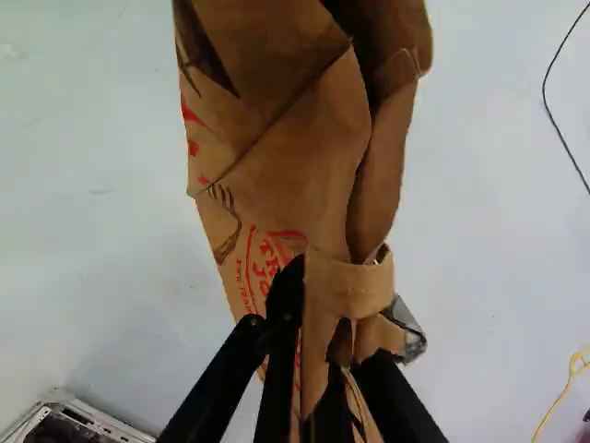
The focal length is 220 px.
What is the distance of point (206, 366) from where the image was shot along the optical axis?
0.705m

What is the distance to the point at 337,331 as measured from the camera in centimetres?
12.2

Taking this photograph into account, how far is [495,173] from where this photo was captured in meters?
1.090

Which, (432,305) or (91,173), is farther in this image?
(432,305)

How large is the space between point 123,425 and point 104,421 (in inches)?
1.94

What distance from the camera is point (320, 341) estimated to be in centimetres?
11.5

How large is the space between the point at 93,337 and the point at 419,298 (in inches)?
45.20

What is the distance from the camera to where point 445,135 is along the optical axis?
3.265 feet

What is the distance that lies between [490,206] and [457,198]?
22.5 cm

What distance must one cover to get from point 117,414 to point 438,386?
3.928ft

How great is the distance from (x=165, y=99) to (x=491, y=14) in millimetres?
1663

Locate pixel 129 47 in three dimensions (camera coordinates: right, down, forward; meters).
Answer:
(-0.530, -0.560, 0.660)

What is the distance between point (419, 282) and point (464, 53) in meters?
1.113

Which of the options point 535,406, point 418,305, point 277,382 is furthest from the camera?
point 535,406

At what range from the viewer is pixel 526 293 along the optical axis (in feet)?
3.753

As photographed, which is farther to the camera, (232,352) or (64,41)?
(64,41)

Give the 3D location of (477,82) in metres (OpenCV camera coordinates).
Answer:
(0.862, -0.727, 1.065)

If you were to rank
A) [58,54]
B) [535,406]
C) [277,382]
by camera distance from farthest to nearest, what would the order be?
1. [535,406]
2. [58,54]
3. [277,382]

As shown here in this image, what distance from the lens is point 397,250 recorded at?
0.908m

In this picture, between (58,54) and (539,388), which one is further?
(539,388)

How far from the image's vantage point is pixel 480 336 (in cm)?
103.6

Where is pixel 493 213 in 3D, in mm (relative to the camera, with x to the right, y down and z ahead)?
(946, -84, 1082)

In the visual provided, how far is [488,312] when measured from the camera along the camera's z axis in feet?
3.463
